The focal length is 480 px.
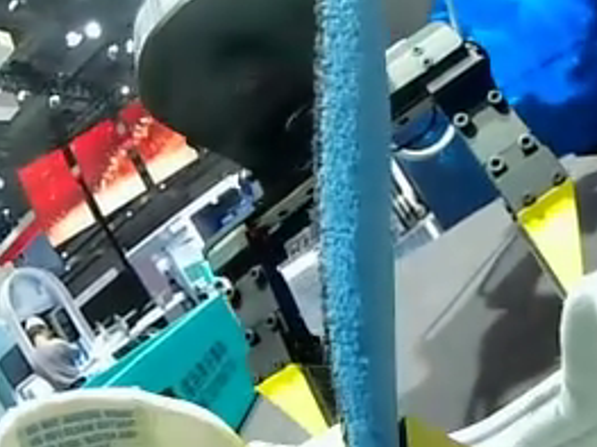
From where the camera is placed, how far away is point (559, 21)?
6.310 ft

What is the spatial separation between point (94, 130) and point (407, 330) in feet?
21.55

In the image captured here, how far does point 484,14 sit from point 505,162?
7.355 ft

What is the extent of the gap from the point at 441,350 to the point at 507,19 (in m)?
2.09

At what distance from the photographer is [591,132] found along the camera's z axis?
6.506ft

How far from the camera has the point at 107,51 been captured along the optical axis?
5882mm

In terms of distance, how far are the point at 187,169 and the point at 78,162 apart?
165.3 centimetres

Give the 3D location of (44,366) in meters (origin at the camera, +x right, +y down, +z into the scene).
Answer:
(-2.153, 1.108, 3.448)

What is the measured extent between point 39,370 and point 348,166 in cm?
423.5

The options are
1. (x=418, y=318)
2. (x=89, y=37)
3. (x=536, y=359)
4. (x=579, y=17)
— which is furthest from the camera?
(x=89, y=37)

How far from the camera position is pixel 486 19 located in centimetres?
200.2

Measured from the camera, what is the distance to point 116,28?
564.2cm

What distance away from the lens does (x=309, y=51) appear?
161 millimetres

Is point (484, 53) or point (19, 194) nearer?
point (484, 53)

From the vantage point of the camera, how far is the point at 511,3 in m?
1.96

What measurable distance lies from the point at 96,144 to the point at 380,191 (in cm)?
683.1

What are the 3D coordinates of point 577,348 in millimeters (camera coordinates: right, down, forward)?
(62, 28, 93)

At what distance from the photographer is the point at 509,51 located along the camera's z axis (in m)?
2.01

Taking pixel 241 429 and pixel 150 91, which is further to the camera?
pixel 241 429

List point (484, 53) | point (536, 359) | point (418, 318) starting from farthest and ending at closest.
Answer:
point (418, 318) → point (536, 359) → point (484, 53)

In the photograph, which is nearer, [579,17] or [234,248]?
[234,248]

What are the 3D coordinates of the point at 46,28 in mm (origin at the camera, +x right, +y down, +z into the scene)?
(-3209, -2339, 4978)

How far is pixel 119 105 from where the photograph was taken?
6185 mm
